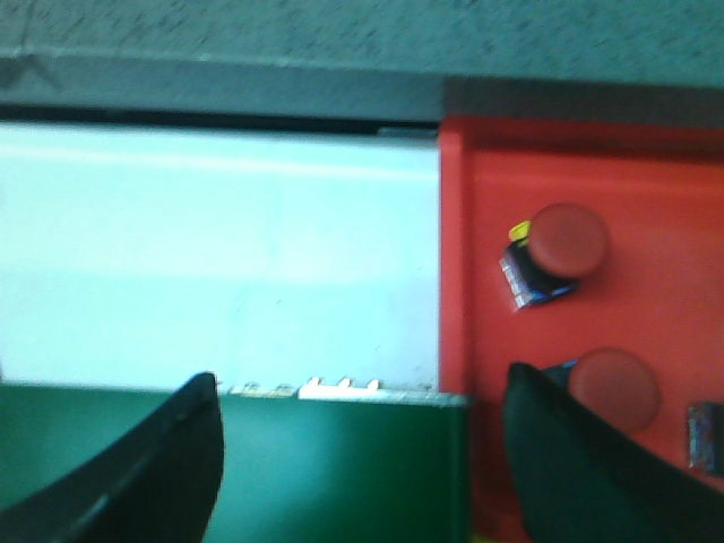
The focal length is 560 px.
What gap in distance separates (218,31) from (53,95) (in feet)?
0.390

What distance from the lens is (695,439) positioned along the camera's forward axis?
0.297 metres

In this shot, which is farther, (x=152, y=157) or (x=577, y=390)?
(x=152, y=157)

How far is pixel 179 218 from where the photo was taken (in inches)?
14.15

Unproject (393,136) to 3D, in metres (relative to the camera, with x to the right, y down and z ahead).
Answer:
(0.023, -0.081, 0.370)

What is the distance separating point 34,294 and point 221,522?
0.198 metres

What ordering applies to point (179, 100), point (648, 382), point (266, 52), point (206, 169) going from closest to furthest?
1. point (648, 382)
2. point (266, 52)
3. point (179, 100)
4. point (206, 169)

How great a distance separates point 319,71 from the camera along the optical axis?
0.919ft

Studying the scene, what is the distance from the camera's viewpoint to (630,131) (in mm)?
321

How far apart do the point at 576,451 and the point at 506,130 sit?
0.929 feet

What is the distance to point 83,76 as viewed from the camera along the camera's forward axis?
30.4 centimetres

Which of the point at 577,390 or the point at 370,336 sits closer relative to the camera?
the point at 577,390

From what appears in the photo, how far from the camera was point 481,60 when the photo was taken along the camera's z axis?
0.274 m

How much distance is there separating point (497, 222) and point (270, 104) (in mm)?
154

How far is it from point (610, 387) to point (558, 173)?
0.516 ft

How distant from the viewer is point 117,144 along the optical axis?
0.377 metres

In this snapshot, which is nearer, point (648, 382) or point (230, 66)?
point (648, 382)

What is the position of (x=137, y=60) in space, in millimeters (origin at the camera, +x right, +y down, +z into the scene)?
(-112, -101, 285)

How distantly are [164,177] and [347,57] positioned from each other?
0.159 metres

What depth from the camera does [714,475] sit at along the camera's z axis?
0.281 meters

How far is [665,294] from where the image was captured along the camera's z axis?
0.329 metres

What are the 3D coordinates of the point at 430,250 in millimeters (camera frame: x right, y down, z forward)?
(45, -5, 346)

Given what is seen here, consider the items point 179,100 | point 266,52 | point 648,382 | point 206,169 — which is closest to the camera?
point 648,382
